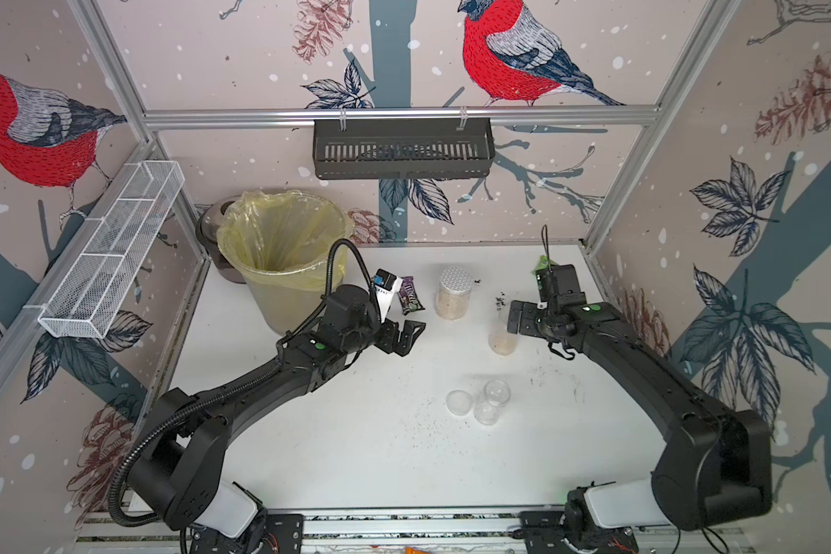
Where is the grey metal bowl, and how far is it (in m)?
(207, 227), 1.053 m
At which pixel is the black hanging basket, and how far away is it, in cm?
(359, 152), 108.4 cm
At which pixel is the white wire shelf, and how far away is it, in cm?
(143, 192), 92.1 cm
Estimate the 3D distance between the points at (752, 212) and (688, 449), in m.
0.50
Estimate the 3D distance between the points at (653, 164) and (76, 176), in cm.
129.3
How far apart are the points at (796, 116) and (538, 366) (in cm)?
63.1
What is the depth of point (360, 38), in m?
0.85
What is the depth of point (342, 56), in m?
0.88
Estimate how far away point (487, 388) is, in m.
0.82
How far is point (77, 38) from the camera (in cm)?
78.2
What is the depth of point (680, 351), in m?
0.89
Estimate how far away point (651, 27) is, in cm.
83.1
